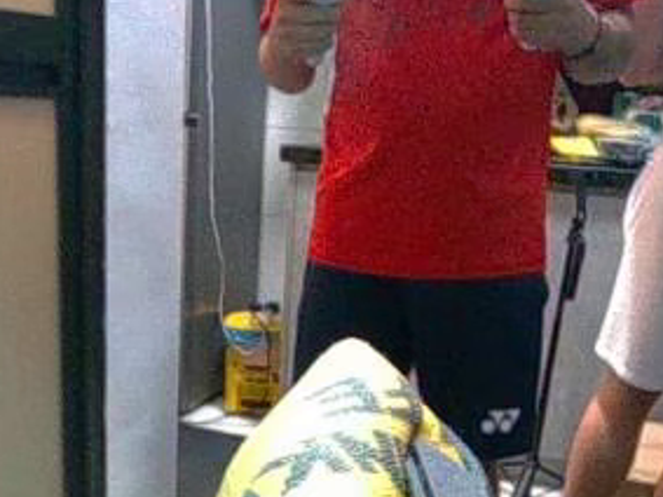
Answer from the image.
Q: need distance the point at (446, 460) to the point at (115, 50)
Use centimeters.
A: It comes to 113.7 centimetres.
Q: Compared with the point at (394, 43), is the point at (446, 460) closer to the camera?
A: yes
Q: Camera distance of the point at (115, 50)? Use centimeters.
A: That's 116.7 centimetres.
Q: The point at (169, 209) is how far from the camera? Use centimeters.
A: Roughly 131.2 centimetres.
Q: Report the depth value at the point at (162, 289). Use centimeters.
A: The camera is 131.6 centimetres from the point at (162, 289).
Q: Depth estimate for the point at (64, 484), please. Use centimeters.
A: 116.7 centimetres from the camera.
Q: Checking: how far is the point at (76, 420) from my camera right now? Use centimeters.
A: 115.8 centimetres.
